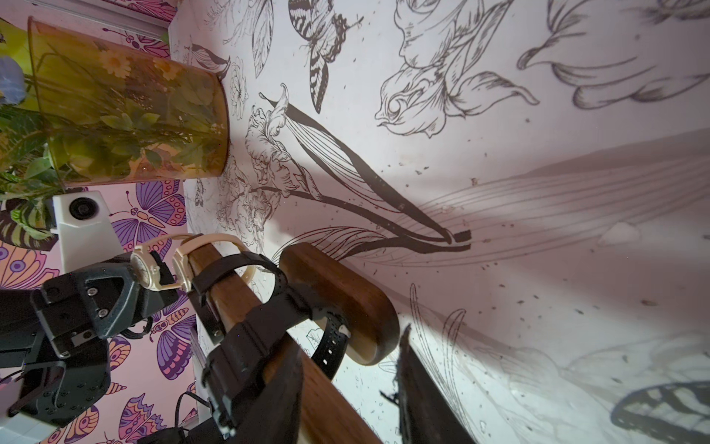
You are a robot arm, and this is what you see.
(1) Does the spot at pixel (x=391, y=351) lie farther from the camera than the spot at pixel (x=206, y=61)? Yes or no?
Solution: No
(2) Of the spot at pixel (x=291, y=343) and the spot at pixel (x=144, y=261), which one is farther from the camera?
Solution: The spot at pixel (x=144, y=261)
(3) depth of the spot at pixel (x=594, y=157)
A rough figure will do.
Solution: 9 centimetres
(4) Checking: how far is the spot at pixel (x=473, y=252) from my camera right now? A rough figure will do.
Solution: 13 centimetres
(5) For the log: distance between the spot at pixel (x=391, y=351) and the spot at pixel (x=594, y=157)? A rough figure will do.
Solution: 14 centimetres
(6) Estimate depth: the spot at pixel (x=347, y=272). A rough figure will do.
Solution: 18 centimetres
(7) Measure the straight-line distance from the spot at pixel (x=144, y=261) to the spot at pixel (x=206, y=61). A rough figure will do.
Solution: 31 centimetres
